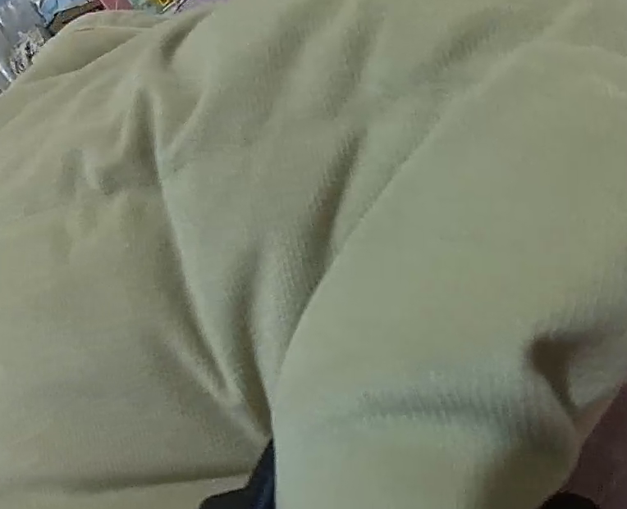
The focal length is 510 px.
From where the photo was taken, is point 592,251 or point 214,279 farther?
point 214,279

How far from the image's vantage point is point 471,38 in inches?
4.06

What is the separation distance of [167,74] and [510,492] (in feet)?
0.50

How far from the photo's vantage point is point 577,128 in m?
0.08

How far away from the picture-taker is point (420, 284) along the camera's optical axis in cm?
7.6

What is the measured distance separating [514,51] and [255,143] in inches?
2.56

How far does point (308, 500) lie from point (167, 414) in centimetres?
6.0

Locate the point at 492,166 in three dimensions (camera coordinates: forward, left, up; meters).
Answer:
(0.082, -0.030, 0.016)

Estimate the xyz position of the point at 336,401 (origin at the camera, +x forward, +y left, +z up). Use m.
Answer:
(0.075, -0.003, -0.022)

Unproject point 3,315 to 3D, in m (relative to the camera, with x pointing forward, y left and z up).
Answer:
(0.139, 0.100, -0.016)

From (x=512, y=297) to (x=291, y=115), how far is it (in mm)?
75

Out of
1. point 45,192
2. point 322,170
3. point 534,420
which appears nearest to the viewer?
point 534,420

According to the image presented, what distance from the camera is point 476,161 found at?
0.275 ft

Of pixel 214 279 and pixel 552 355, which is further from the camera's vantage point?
pixel 214 279

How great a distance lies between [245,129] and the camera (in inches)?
4.99

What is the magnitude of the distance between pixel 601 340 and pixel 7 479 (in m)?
0.16

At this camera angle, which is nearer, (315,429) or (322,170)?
(315,429)

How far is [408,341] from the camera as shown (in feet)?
0.24

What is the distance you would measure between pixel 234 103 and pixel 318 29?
0.096 feet

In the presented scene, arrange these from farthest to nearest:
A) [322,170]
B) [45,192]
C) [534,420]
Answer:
[45,192] > [322,170] > [534,420]

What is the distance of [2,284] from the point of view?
14.4cm

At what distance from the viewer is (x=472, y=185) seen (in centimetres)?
8.1

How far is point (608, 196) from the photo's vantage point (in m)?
0.07
